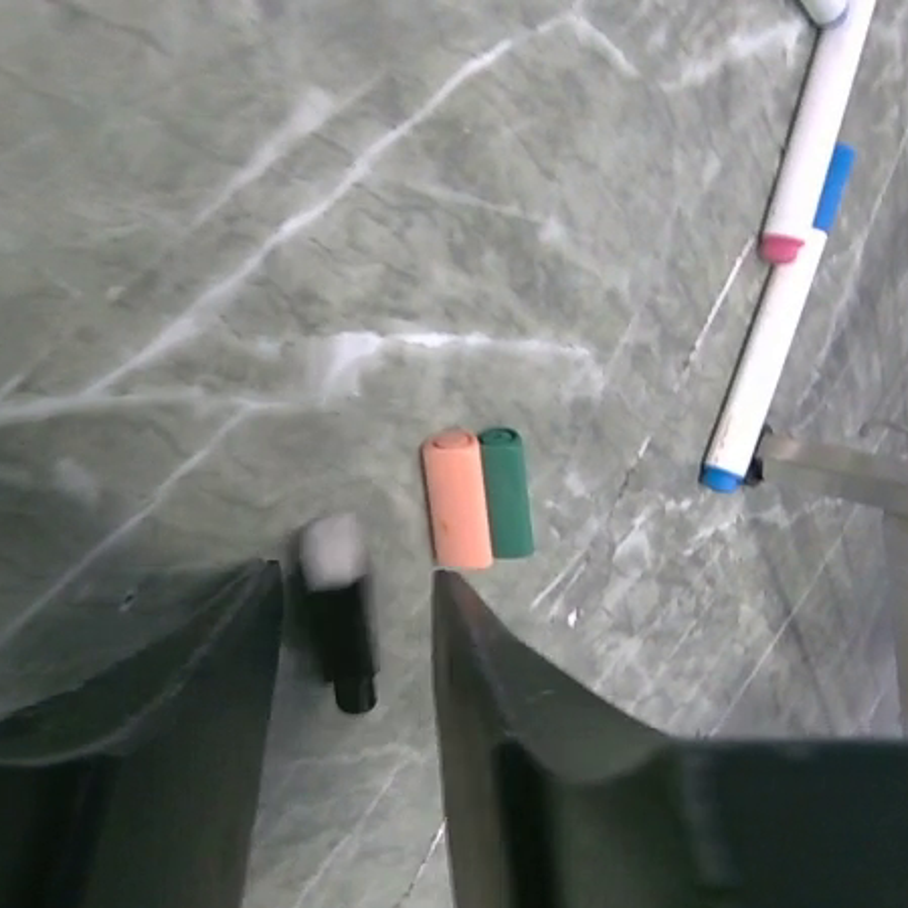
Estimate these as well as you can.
The left/right displacement of the orange cap at x=454, y=460 relative to the tool tip is 2.0 centimetres right.
To be in line with the blue cap at x=844, y=156, the fingertips should slide 15.5 centimetres right.
Counting only the direction the gripper points, the blue cap at x=844, y=156 is ahead of the jaw tips by 17.0 centimetres.
Measured along the approach axis, the fingertips are short of the orange cap at x=454, y=460 by 3.2 centimetres.
